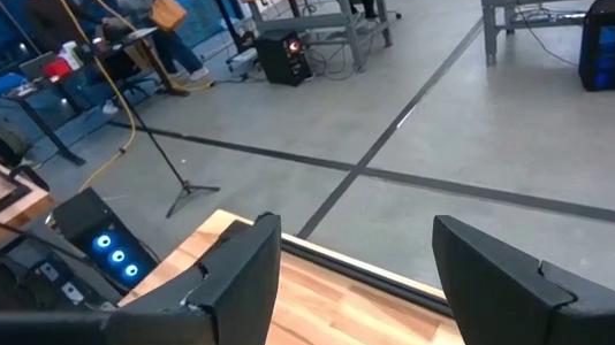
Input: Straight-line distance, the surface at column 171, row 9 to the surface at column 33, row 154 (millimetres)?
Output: ~2472 mm
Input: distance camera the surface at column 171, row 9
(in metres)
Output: ~4.390 m
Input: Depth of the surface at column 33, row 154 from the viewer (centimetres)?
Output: ~479.0 cm
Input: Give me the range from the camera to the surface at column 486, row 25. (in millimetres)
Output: ~2846 mm
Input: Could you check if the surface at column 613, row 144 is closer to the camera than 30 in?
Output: no
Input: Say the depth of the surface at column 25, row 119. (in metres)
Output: ~4.678 m
